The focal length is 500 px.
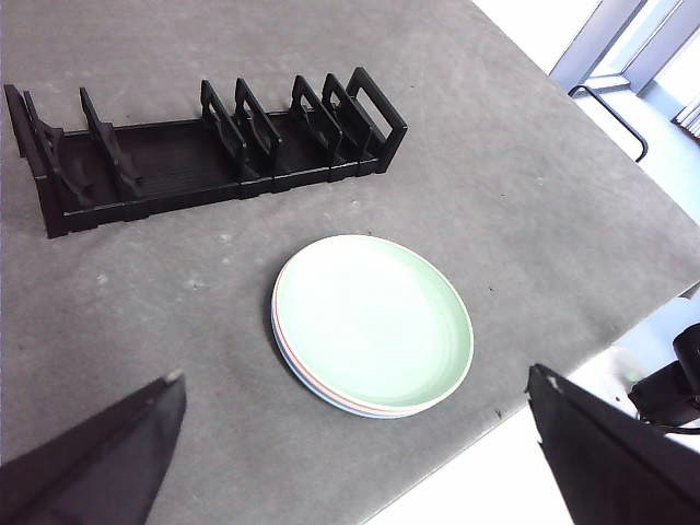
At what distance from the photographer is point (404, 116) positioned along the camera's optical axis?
771mm

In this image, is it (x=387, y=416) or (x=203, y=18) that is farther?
(x=203, y=18)

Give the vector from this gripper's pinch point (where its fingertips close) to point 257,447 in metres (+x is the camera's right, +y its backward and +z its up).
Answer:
(-0.084, -0.288, -0.123)

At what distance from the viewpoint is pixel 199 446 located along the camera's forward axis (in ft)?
1.300

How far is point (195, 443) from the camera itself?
15.63 inches

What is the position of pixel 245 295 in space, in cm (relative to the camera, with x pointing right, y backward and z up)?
(-11.2, -49.2, -3.3)

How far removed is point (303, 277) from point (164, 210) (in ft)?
0.522

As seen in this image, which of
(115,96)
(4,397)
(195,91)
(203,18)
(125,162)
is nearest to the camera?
(4,397)

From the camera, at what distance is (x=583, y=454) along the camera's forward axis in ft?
0.316

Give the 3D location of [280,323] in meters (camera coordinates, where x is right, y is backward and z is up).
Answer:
(-0.072, -0.459, -0.056)

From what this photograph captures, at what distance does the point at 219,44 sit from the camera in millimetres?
718

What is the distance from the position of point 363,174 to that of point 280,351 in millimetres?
285

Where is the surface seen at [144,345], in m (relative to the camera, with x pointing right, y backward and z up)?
(-0.184, -0.429, -0.071)

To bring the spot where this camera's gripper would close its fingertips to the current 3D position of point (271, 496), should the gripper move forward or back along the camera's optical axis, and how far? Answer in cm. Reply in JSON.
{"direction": "forward", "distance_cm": 27.1}

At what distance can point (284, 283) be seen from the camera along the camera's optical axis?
49.0 centimetres

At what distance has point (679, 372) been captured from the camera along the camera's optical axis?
547 mm

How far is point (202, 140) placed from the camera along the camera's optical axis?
22.98 inches

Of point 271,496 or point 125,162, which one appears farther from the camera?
point 125,162

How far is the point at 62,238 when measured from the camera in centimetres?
46.1

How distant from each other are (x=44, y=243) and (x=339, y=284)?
27.9 centimetres

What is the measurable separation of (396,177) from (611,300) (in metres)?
0.338

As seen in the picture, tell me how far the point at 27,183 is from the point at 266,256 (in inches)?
9.32

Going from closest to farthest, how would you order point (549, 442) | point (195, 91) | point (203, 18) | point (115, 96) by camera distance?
point (549, 442) → point (115, 96) → point (195, 91) → point (203, 18)

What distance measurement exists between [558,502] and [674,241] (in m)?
0.541

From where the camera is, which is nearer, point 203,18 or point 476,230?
point 476,230

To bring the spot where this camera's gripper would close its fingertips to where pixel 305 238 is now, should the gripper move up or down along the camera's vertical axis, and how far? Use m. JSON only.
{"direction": "up", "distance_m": 0.057}

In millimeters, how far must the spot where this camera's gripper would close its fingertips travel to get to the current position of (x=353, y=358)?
367
